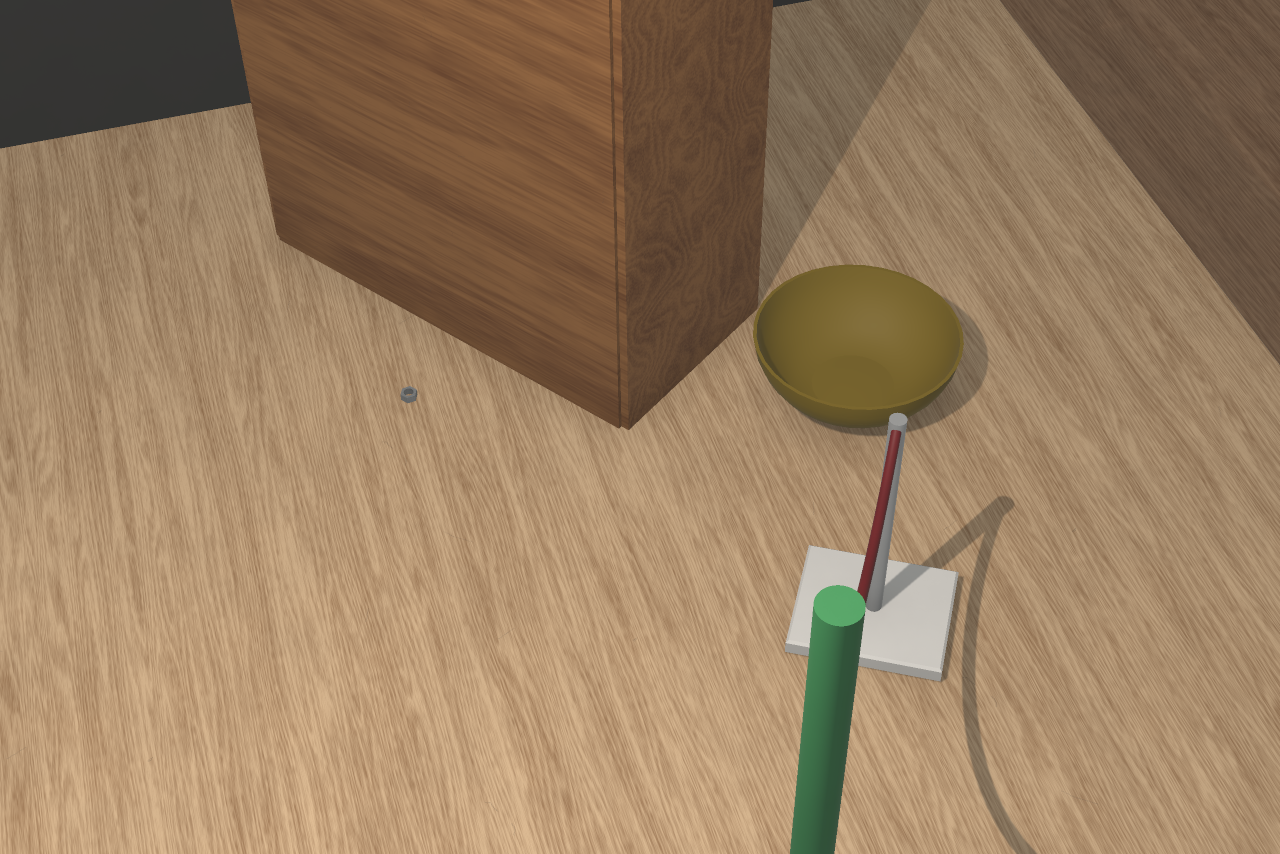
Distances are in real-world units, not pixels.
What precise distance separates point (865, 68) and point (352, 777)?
96.6 cm

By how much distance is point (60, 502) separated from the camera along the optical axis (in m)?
1.54

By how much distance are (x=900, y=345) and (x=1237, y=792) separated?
490 millimetres

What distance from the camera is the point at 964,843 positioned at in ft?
4.32

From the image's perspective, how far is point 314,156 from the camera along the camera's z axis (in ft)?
5.39

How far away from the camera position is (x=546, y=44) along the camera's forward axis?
1356mm

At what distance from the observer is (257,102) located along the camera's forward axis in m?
1.65

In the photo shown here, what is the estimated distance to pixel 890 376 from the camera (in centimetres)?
163.1

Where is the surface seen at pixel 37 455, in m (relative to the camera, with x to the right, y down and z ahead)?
(-0.507, 0.024, 1.580)

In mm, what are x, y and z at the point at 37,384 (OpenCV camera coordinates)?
(-526, -37, 1638)

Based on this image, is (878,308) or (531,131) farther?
(878,308)

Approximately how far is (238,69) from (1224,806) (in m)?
1.21

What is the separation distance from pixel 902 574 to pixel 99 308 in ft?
2.52

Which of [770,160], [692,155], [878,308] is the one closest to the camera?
[692,155]

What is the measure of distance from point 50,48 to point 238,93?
0.20 metres

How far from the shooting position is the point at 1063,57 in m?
3.49

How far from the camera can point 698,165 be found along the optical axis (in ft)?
4.87

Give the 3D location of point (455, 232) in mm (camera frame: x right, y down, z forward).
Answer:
(-155, -163, 1575)

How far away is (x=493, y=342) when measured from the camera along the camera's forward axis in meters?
1.64

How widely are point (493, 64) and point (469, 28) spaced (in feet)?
0.10

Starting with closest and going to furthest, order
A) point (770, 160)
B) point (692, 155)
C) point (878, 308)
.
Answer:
point (692, 155) → point (878, 308) → point (770, 160)

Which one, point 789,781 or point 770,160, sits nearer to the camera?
point 789,781
